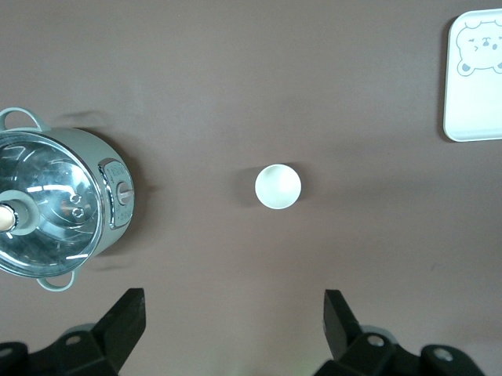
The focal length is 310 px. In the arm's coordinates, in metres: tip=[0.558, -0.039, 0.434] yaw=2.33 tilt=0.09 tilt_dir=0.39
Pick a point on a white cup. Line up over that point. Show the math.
White cup: pixel (278, 186)
Going straight down, the gripper lands at: (254, 191)
Gap right in the image: about 0.042 m
Gap up in the image: about 0.008 m
Image right, in the arm's axes = (cos(yaw), sin(yaw)) = (cos(2.33), sin(2.33)) = (-0.688, 0.725)
Image up, in the arm's axes = (-sin(yaw), cos(yaw)) = (-0.725, -0.688)
Move = gap right * image right + gap up * image up = 0.042 * (-0.688, 0.725) + 0.008 * (-0.725, -0.688) = (-0.035, 0.025) m
Goal = tip + move = (0.558, -0.039) + (-0.035, 0.025) = (0.523, -0.014) m
Distance to move = sqrt((-0.035)^2 + 0.025^2) = 0.043 m
Lined up before the move (within 0.02 m)? 0.043 >= 0.02, so no
